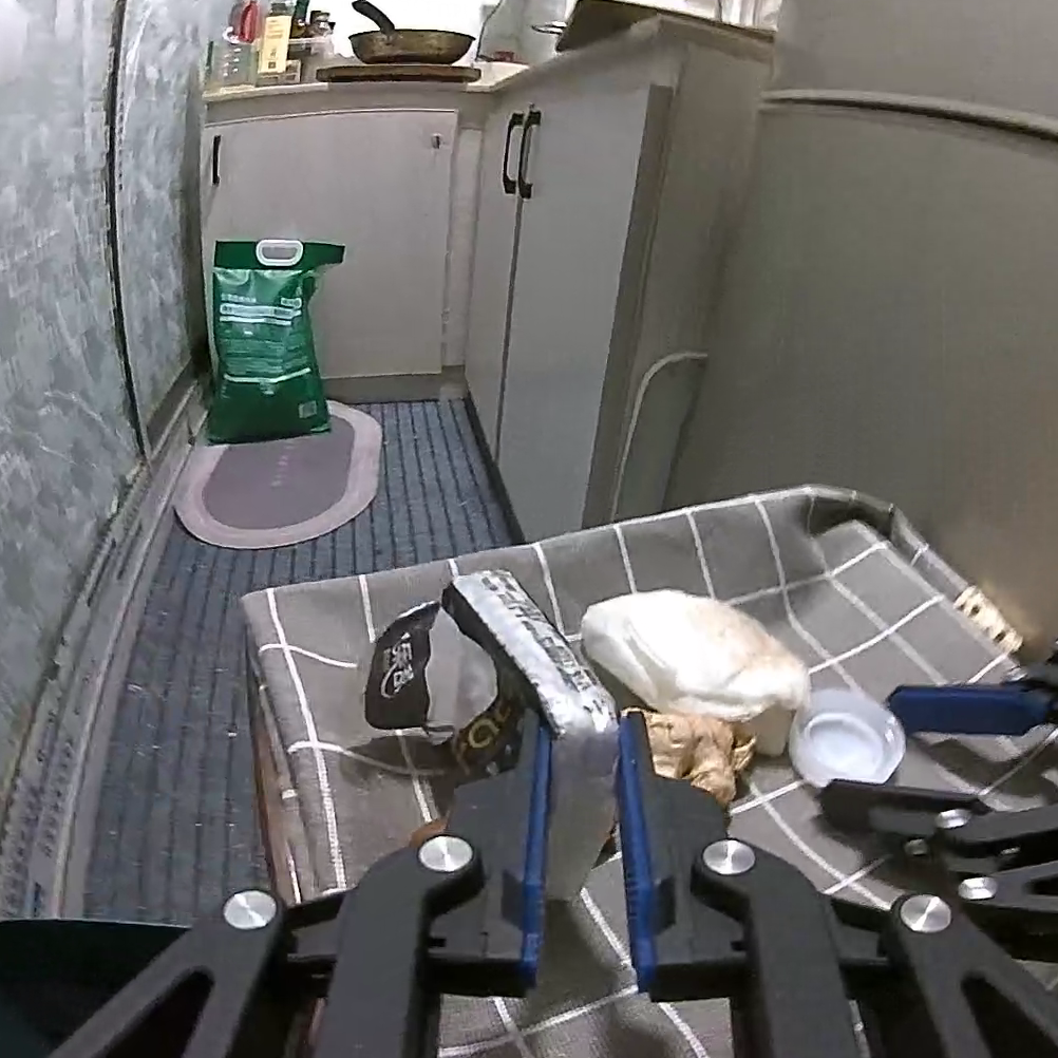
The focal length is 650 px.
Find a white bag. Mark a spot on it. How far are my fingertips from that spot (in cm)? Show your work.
Where the fingertips would meet: at (582, 735), depth ≈ 13.1 cm
White bag: at (692, 655), depth ≈ 20.5 cm
Forward = object depth - fingertip depth = 20.5 - 13.1 = 7.4 cm
Right of the fingertips ≈ 3.5 cm
Down from the fingertips ≈ -0.6 cm
Total distance = √(forward² + right² + down²) = √(7.4² + 3.5² + (-0.6)²) = 8.2 cm
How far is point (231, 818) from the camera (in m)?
0.58
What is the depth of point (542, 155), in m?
0.73
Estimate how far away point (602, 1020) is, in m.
0.12
